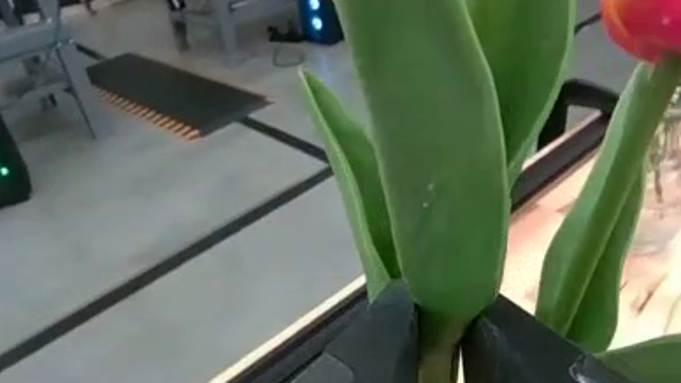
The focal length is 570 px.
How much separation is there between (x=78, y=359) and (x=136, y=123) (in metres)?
1.532

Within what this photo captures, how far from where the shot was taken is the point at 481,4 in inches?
3.50

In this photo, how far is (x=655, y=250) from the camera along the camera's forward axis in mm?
459

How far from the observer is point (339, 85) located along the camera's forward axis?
10.140 ft

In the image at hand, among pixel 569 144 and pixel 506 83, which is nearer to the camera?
pixel 506 83

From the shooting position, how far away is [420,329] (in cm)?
9.4

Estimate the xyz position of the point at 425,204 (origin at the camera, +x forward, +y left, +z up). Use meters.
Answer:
(0.086, -0.013, -0.002)

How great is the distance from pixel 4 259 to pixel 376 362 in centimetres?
233.6

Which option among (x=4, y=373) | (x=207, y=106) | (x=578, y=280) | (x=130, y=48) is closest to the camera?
(x=578, y=280)

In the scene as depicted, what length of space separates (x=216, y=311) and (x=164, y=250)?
0.403 metres

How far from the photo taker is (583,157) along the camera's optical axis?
1.949 feet

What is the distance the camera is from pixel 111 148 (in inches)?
106.40

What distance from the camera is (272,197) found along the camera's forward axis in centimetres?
219.4

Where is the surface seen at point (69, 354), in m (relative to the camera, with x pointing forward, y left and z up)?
(1.647, 0.762, -0.460)

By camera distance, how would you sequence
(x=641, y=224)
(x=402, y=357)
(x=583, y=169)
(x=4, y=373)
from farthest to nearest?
1. (x=4, y=373)
2. (x=583, y=169)
3. (x=641, y=224)
4. (x=402, y=357)

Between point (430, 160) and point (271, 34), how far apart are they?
3782mm

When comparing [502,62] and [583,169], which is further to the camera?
[583,169]

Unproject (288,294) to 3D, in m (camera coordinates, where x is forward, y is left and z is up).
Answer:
(1.736, 0.153, -0.313)

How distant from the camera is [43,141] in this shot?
284.4 centimetres

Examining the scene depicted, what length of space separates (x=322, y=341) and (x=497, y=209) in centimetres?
34.7

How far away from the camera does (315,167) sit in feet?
7.718

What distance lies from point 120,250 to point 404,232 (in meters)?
2.100
